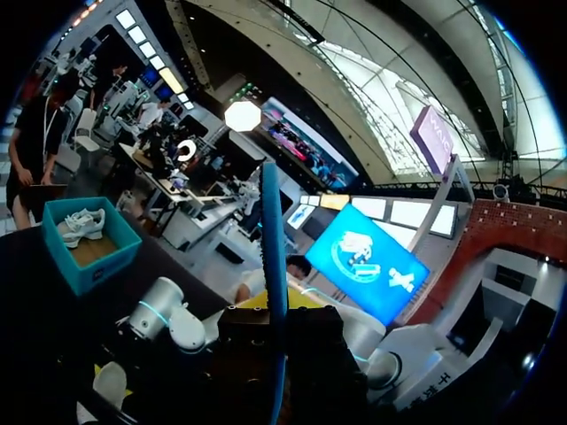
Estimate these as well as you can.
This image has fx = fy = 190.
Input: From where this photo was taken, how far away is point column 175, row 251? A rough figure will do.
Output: 233 cm
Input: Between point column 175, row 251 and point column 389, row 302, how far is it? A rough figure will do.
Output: 265 cm
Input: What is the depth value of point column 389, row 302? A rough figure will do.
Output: 132 cm
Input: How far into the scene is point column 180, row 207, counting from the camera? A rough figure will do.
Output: 227 cm
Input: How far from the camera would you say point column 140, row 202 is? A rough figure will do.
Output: 224 cm
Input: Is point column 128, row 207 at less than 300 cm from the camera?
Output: Yes
